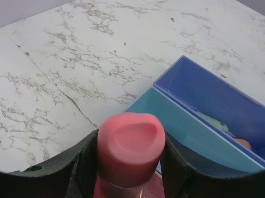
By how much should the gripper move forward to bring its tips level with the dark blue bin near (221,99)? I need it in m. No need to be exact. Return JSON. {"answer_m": 0.08}
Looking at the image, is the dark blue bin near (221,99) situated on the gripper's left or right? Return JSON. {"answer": "right"}
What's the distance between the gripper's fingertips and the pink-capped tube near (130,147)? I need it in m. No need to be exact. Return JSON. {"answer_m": 0.04}
